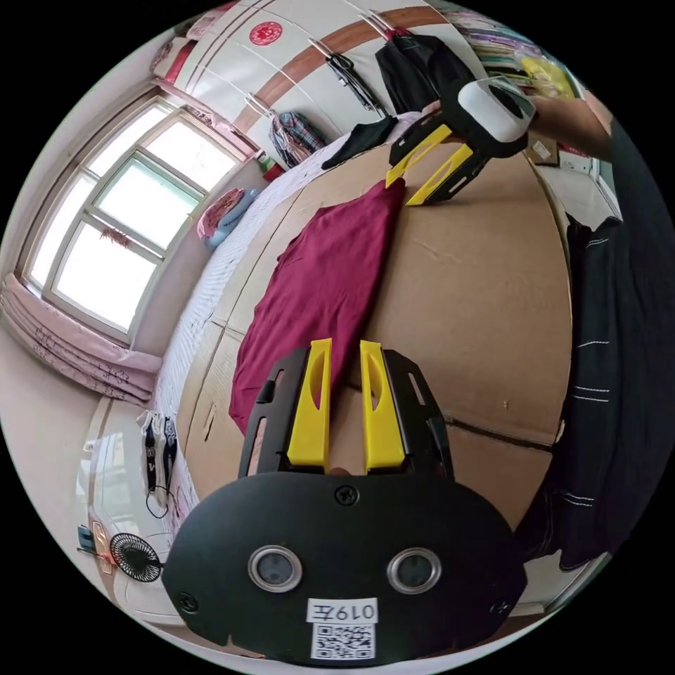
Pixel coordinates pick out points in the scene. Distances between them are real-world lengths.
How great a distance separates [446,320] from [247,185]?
5.177 metres

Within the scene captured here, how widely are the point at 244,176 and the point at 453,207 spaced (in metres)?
5.096

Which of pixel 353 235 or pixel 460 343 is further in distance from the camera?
pixel 353 235

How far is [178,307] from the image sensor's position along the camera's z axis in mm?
2942

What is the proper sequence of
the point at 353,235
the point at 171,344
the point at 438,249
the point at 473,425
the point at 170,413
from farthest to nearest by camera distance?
the point at 171,344 → the point at 170,413 → the point at 353,235 → the point at 438,249 → the point at 473,425

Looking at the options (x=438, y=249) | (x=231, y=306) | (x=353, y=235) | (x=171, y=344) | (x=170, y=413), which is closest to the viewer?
(x=438, y=249)

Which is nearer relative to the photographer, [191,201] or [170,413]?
[170,413]

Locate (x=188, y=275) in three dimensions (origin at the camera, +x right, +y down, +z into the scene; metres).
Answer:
(-2.955, -1.294, 2.984)

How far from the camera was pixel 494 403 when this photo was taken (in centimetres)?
23.3

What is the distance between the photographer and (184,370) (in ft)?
4.863

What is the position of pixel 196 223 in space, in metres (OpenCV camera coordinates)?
(-2.899, -2.362, 2.870)

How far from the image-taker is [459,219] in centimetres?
35.0

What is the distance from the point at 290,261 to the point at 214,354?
65.0cm

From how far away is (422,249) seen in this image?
387mm

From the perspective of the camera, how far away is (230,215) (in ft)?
8.478

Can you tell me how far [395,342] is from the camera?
367 mm

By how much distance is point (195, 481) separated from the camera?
27.23 inches

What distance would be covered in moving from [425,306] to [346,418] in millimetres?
264

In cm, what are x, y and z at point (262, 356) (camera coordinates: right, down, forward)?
(-23.6, 3.9, 55.8)

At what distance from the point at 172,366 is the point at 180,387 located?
2.760ft

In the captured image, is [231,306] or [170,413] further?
[170,413]

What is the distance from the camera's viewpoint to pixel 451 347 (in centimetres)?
30.3

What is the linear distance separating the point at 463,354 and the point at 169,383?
2.806m
